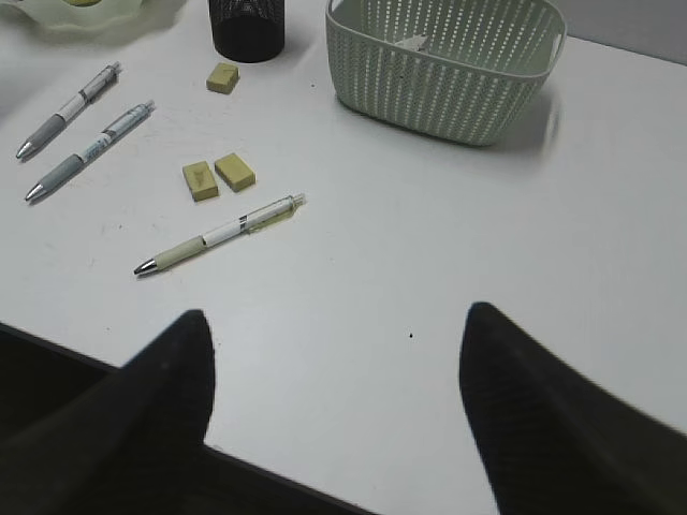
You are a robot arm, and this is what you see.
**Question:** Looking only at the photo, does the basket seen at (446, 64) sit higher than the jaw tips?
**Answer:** Yes.

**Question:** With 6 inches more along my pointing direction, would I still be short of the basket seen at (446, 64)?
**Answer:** Yes.

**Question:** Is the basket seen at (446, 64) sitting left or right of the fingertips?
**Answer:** right

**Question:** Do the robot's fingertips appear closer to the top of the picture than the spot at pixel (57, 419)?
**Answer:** Yes.

